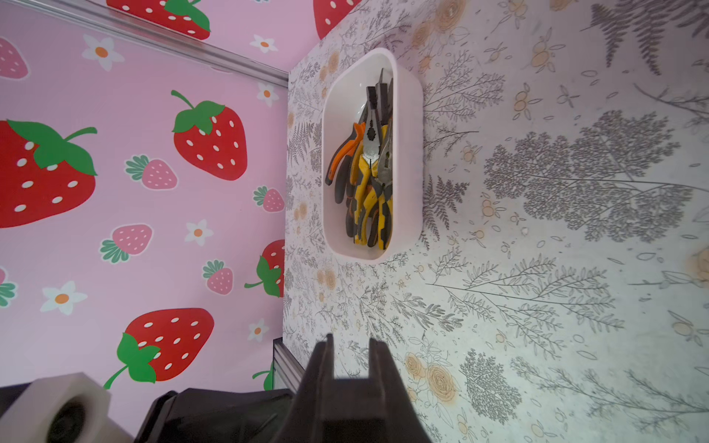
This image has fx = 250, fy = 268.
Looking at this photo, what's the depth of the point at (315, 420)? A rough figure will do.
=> It's roughly 6 centimetres from the lens.
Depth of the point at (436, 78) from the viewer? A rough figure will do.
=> It's 31 centimetres away.
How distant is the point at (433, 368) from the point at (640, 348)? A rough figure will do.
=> The distance is about 19 centimetres.
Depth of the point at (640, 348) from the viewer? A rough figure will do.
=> Around 17 centimetres.
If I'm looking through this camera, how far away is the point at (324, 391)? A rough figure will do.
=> It's 7 centimetres away.
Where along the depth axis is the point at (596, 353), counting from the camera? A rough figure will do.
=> Estimated at 19 centimetres.
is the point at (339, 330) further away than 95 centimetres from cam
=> No.
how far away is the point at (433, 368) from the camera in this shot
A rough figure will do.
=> 31 centimetres, roughly.
